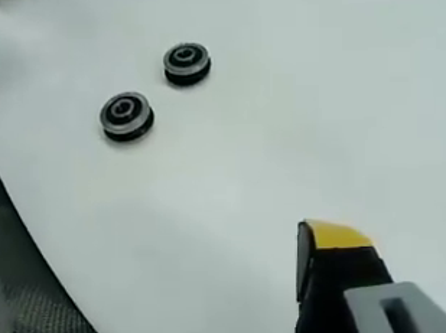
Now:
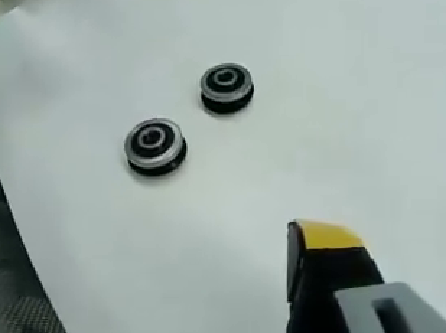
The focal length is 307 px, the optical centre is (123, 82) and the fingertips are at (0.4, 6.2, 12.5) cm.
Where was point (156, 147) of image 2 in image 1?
[126, 116]
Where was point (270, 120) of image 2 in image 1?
[229, 93]
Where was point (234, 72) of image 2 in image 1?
[192, 50]
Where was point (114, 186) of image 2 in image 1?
[90, 153]
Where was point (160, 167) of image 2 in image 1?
[130, 132]
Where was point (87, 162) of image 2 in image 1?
[67, 134]
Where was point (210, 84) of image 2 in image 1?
[171, 61]
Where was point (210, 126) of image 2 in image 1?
[173, 96]
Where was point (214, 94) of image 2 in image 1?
[175, 69]
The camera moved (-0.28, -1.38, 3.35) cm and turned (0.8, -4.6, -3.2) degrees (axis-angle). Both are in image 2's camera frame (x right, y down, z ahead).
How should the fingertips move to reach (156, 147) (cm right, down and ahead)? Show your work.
Match in image 1: (126, 116)
Lens distortion: small
Without the rotation = (126, 116) rotated by (-0.8, 4.6, 3.2) degrees = (149, 121)
Parallax in y = 121 - 147 = -26 px
Pixels from centre = 121 - 82 = 39 px
Depth = (focal length * move down - pixels from centre * move ahead) / parallax = (307 * (-1.38) - 39 * 3.35) / (-26) = (-423.66 - 130.65) / (-26) = -554.31 / (-26) = 21.3 cm
Right of the camera = (x - centre x) * depth / focal length = (156 - 123) * 21.3 / 307 = 2.3 cm
Down from the camera = (y - centre y) * depth / focal length = (147 - 82) * 21.3 / 307 = 4.5 cm
From the fingertips = (right, down, depth) - fingertips = (2.3, 4.5, 21.3) - (0.4, 6.2, 12.5) = (1.9, -1.7, 8.8) cm
If I closed now, would that point be between the fingertips? no
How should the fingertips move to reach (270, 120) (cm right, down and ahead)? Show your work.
Match in image 1: (229, 93)
Lens distortion: too large to triangulate
Estimated depth: about 21.3 cm
Right of the camera: about 11.1 cm
Down from the camera: about 2.9 cm
From the fingertips = (right, down, depth) - fingertips = (11.1, 2.9, 21.3) - (0.4, 6.2, 12.5) = (10.7, -3.3, 8.8) cm
If I closed now, would that point be between the fingertips? no
